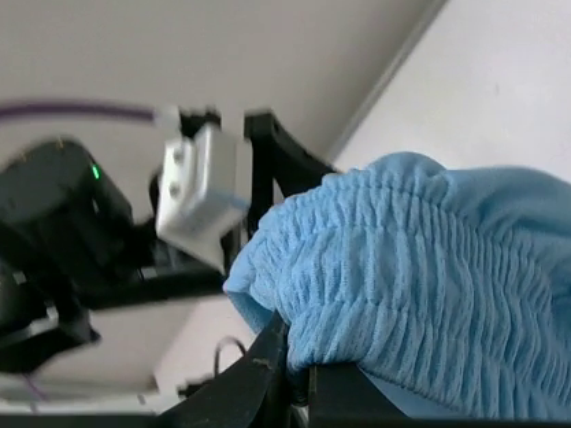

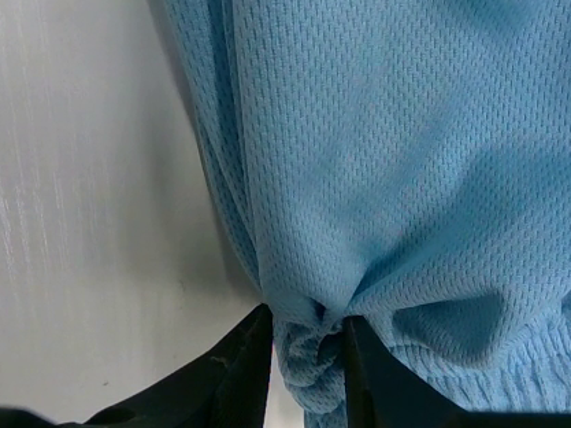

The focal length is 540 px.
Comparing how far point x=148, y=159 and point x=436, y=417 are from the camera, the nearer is point x=436, y=417.
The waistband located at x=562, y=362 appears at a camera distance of 6 inches.
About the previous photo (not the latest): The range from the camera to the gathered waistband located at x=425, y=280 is 5 inches.
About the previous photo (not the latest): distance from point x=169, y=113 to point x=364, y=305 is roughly 7 inches
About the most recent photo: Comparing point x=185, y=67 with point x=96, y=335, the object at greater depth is point x=96, y=335.
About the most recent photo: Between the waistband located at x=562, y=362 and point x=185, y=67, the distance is 5 inches.
